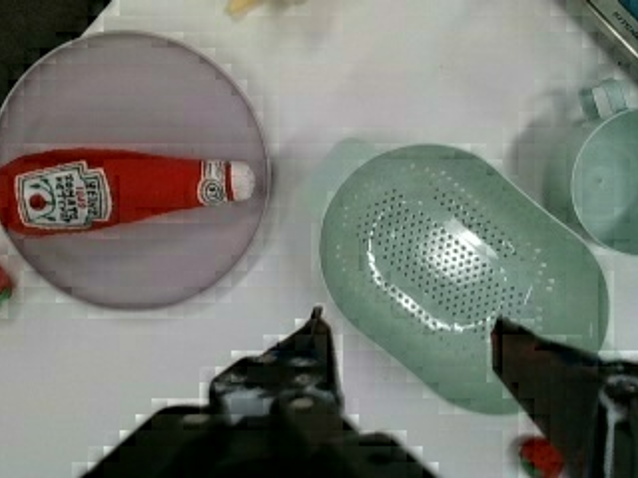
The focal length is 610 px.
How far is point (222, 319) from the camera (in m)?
0.573
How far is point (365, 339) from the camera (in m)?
0.574
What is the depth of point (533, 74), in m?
0.583
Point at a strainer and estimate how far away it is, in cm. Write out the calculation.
Location: (447, 253)
Edge pixels: (397, 357), (526, 197)
Apparent size = sqrt((526 - 397)^2 + (357 - 197)^2) = 206 px
Real size ≈ 17.4 cm
Distance = focal length * real size / apparent size = 610 * 17.4 / 206 = 51.5 cm
